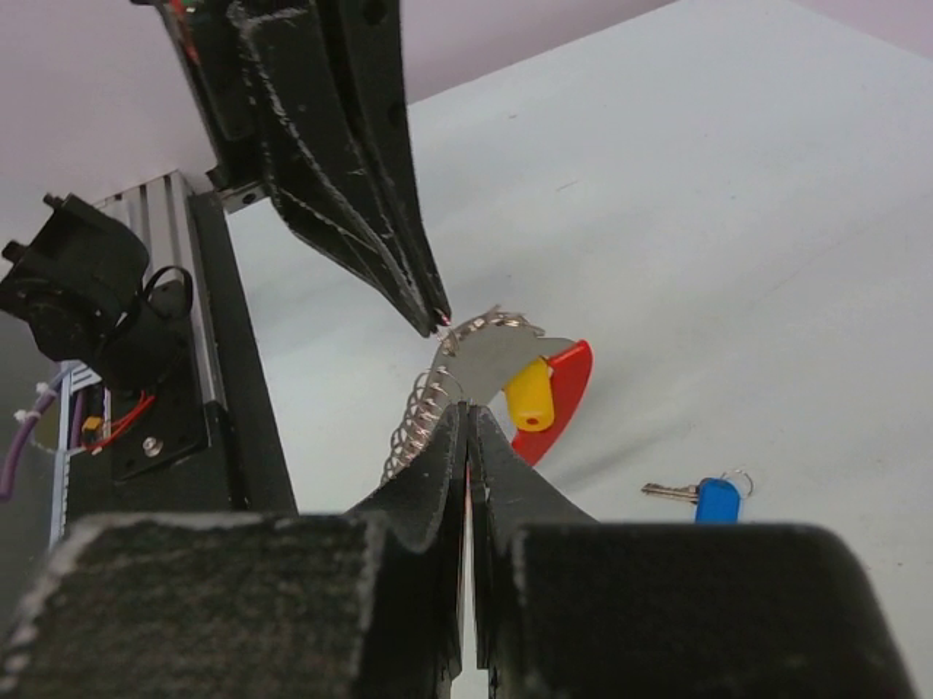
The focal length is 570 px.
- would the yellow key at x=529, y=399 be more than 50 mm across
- Nope.
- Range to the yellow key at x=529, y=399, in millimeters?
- Approximately 265 mm.
